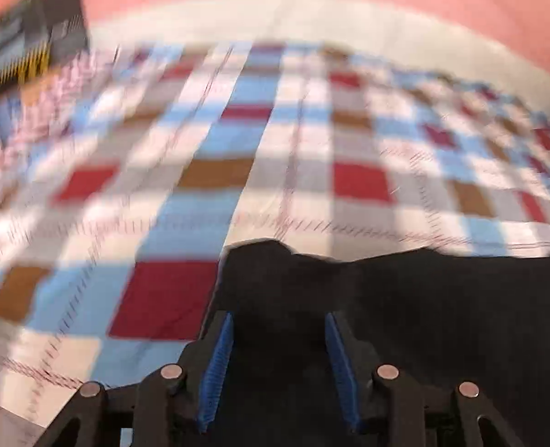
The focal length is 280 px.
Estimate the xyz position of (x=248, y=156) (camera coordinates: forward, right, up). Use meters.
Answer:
(0.312, -0.030, 0.076)

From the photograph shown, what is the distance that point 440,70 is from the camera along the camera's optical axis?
0.585 m

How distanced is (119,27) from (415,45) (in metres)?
0.770

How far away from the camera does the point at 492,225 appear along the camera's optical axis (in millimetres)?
269

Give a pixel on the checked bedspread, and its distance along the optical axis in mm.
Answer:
(262, 158), 311 mm

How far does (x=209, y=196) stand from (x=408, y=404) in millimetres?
242

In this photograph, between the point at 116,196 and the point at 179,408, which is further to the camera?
the point at 116,196

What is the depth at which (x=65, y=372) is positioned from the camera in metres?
0.138

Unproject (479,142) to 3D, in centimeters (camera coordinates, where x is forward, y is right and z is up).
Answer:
(40.8, 37.7, 15.9)

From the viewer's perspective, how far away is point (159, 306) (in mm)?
185

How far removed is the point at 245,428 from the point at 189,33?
2.503ft

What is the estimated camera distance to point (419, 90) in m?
0.503

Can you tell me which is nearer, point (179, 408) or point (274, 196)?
point (179, 408)

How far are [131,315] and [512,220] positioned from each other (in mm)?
440

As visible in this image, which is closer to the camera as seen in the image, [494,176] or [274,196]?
[274,196]

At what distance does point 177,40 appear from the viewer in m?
0.576

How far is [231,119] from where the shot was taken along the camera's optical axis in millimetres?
372

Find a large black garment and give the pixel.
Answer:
(464, 320)

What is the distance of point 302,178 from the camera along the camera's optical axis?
292 millimetres
